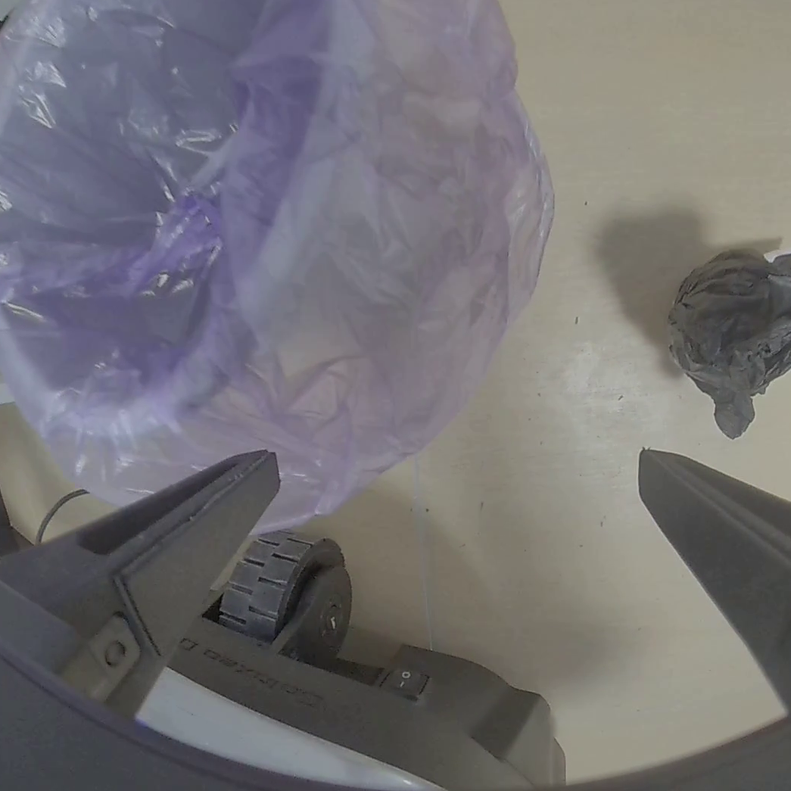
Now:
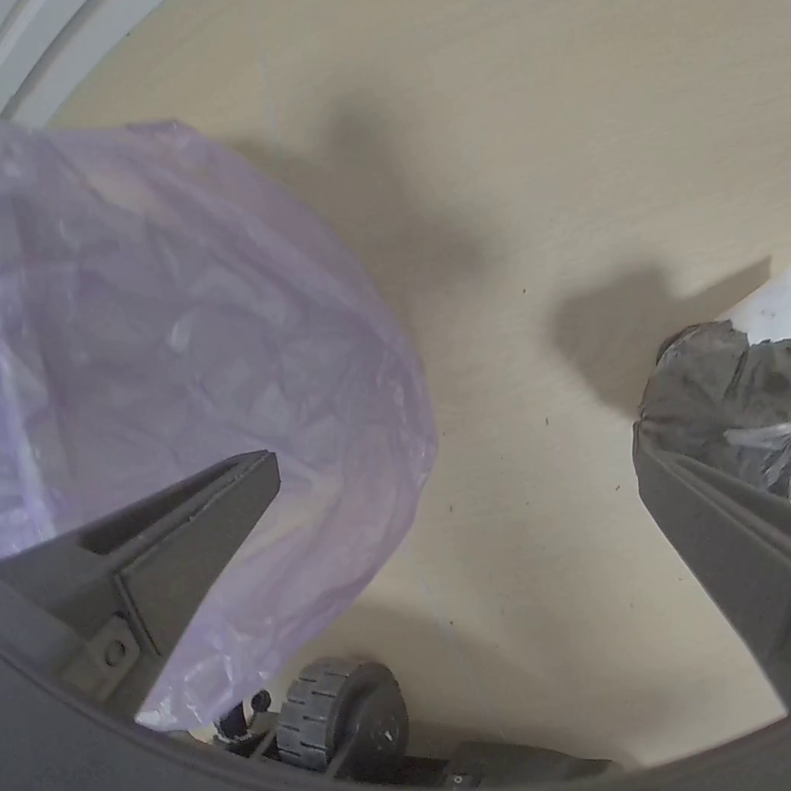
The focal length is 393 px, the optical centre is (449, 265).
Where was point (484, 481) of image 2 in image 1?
[505, 363]
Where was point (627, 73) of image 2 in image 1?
[706, 65]
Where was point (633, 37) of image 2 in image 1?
[718, 40]
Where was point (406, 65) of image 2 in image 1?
[532, 0]
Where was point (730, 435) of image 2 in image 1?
[770, 280]
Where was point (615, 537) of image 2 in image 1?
[606, 447]
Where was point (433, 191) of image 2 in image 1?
[530, 102]
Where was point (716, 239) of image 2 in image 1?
[744, 210]
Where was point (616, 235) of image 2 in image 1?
[669, 181]
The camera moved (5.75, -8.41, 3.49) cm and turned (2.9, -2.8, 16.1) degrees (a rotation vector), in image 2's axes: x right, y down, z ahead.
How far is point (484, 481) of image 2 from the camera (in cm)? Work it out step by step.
Same point in image 1: (505, 363)
Lens distortion: too large to triangulate
Depth ≈ 27.3 cm
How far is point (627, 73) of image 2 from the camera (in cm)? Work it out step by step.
Same point in image 1: (706, 65)
Lens distortion: too large to triangulate
Depth ≈ 25.6 cm
